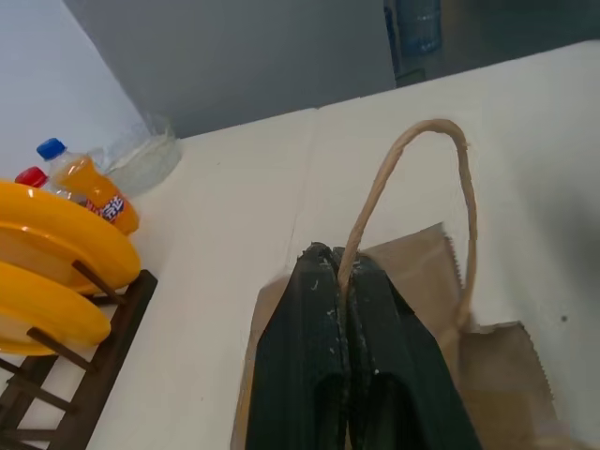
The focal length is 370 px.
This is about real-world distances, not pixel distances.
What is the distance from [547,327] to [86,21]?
0.813 metres

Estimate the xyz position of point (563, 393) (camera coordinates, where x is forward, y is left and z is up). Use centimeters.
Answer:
(22.9, -16.6, -10.3)

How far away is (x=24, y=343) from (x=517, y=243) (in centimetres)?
45.5

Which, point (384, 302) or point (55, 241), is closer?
point (384, 302)

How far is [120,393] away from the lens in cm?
35.0

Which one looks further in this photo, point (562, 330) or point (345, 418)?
point (562, 330)

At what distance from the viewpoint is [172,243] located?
48.2 centimetres

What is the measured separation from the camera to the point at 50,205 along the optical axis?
307 millimetres

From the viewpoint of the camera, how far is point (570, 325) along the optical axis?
0.837 ft

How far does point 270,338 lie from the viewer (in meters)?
0.067

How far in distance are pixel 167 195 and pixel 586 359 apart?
533mm

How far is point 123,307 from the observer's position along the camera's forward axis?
400mm

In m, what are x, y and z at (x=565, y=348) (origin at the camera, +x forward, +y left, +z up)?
(0.247, -0.179, -0.081)

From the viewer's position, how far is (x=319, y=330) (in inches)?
2.52

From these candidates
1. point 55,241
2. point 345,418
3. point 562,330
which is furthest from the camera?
point 55,241

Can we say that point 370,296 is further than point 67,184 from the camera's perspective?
No

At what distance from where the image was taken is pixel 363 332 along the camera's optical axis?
6.4 cm

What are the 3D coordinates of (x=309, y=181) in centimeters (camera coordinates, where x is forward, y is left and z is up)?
(47.8, -1.4, 6.1)

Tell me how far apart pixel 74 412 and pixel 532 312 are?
38.9 centimetres

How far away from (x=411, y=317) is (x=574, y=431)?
0.226 m

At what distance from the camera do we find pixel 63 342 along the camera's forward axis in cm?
32.7

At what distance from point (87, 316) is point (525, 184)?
41.6 cm

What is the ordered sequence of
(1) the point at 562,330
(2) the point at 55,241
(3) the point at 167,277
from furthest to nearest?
(3) the point at 167,277, (2) the point at 55,241, (1) the point at 562,330
